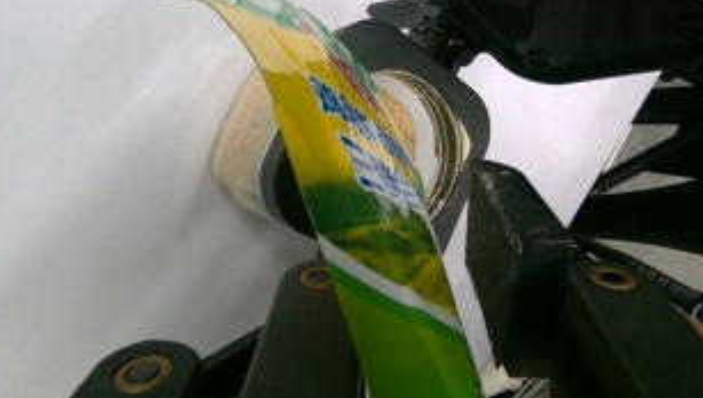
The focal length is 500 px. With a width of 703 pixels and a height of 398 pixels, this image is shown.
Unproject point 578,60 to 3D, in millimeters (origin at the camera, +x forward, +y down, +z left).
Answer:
(155, -45, -73)

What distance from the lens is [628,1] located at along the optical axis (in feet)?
0.407

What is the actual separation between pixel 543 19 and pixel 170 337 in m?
0.194

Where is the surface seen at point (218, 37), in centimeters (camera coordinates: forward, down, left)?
(21.4, -6.8, 5.6)

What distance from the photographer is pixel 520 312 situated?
0.269ft

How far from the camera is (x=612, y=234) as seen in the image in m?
0.504

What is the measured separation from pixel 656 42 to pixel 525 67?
45 mm

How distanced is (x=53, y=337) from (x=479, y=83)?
24.3cm

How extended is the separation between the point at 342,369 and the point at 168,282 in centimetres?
17.6

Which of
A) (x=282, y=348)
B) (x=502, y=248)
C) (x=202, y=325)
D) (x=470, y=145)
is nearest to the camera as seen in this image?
(x=282, y=348)

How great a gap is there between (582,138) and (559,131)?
25 millimetres

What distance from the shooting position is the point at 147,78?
0.203 metres

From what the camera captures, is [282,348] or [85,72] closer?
[282,348]

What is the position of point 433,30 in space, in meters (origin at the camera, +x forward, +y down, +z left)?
(0.168, -0.058, -0.028)

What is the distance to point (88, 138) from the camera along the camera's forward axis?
0.643 ft

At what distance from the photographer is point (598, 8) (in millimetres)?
131

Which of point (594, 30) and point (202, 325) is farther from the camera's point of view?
point (202, 325)

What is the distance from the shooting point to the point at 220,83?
217 millimetres

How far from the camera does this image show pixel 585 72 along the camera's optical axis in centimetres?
15.9

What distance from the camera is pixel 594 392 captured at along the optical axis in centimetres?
7.0

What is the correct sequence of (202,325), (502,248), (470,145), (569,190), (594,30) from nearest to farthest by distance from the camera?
(502,248) → (594,30) → (470,145) → (202,325) → (569,190)

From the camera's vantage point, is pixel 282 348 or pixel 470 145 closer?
pixel 282 348

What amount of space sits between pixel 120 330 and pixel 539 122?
26.4cm
